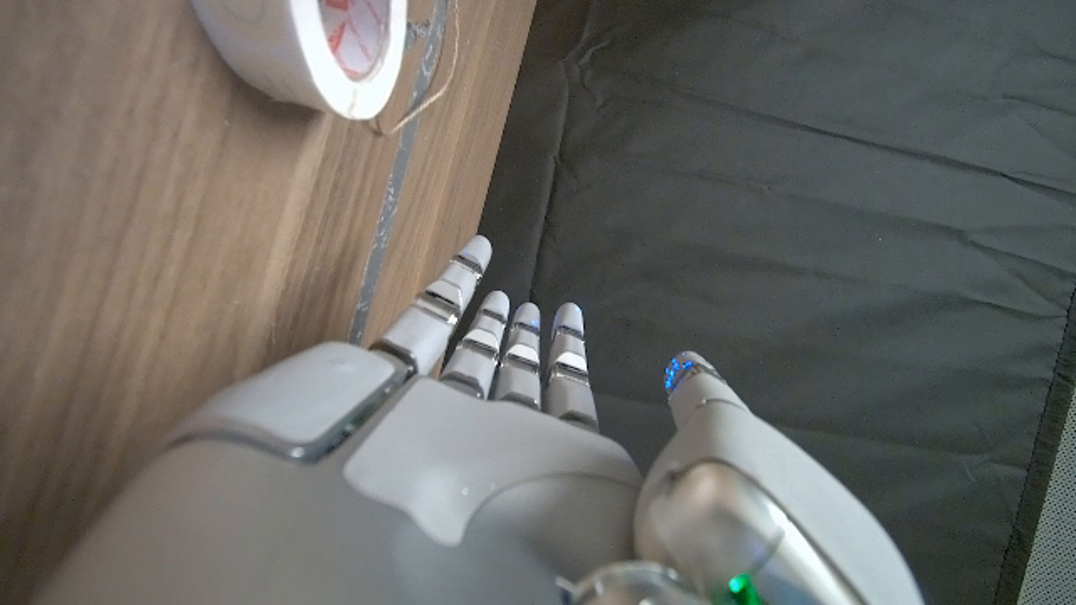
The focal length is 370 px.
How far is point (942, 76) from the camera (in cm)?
50.8
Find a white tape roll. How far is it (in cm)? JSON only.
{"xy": [315, 49], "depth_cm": 10.6}
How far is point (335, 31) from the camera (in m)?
0.14
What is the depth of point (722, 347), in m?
0.51
